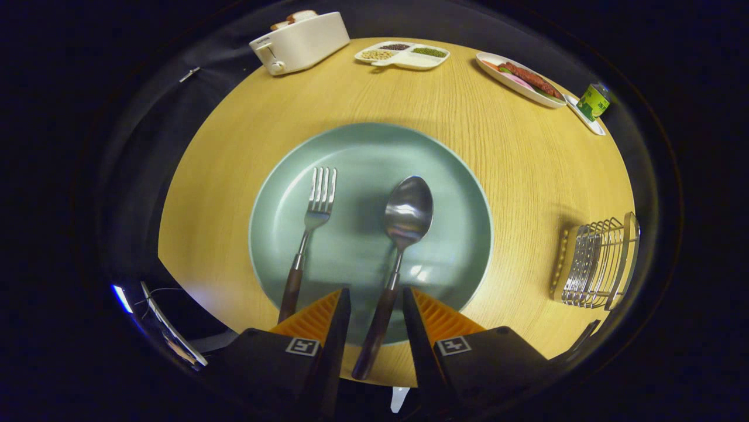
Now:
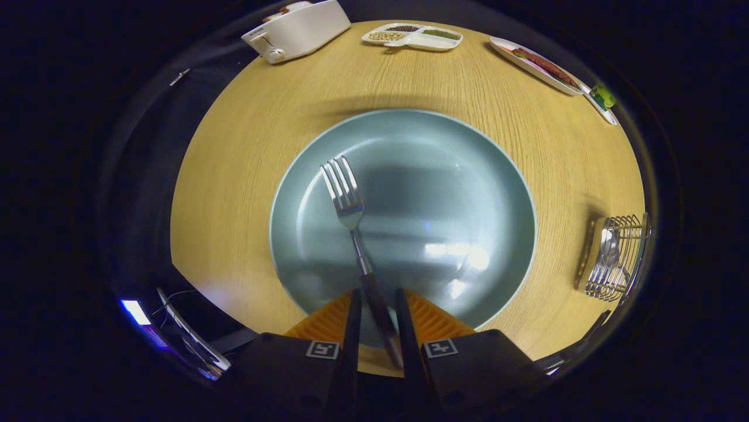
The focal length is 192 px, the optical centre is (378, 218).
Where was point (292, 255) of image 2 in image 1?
[267, 254]
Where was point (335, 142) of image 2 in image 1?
[313, 152]
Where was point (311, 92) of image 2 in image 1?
[301, 106]
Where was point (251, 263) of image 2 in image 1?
[231, 260]
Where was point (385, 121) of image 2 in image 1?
[359, 135]
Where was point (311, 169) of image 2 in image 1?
[291, 175]
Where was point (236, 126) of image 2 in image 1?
[231, 132]
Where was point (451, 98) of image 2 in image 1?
[425, 115]
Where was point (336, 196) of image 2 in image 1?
[313, 199]
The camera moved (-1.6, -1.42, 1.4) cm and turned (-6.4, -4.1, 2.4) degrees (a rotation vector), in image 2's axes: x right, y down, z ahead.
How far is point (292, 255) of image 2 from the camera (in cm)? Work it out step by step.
Same point in image 1: (267, 254)
Lens distortion: too large to triangulate
Depth by eye ≈ 14.5 cm
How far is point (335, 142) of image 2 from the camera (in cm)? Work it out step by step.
Same point in image 1: (313, 152)
Lens distortion: too large to triangulate
Depth by eye ≈ 13.7 cm
